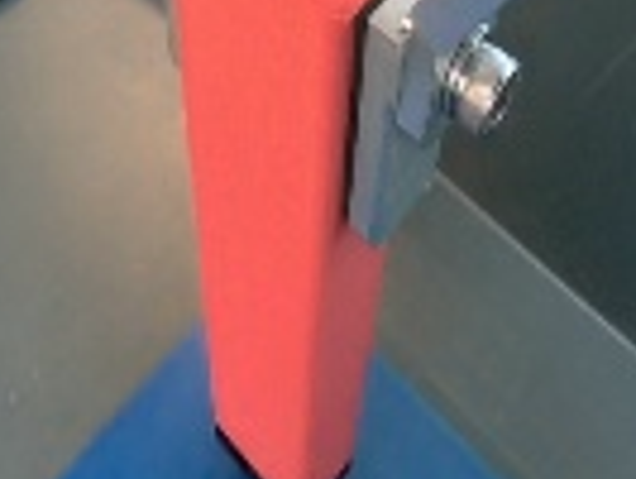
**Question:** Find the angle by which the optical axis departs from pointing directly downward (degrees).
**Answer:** Roughly 37 deg.

